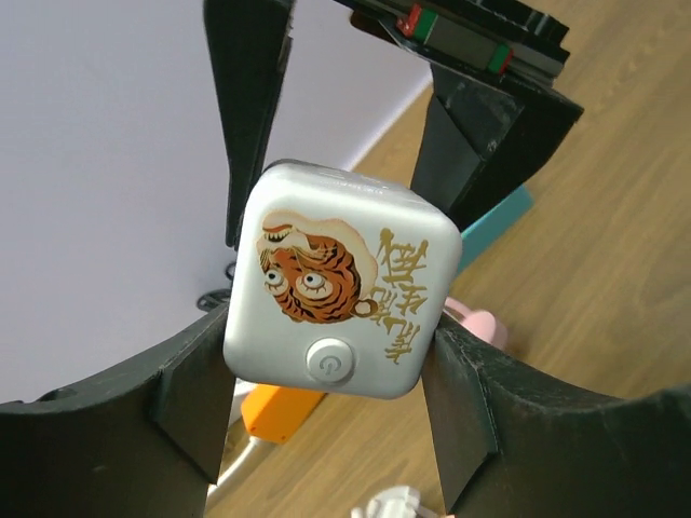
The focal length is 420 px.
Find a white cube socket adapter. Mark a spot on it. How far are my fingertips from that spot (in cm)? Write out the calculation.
Where the fingertips would meet: at (332, 311), depth ~ 14.9 cm
White cube socket adapter: at (349, 259), depth ~ 10.6 cm
Ahead = object depth - fingertip depth = 10.6 - 14.9 = -4.3 cm
Right of the fingertips ~ 0.6 cm
Down from the fingertips ~ -1.8 cm
Distance = sqrt(ahead**2 + right**2 + down**2) = sqrt((-4.3)**2 + 0.6**2 + (-1.8)**2) = 4.7 cm
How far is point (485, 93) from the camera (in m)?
0.15
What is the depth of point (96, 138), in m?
0.50
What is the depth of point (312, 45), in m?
0.57
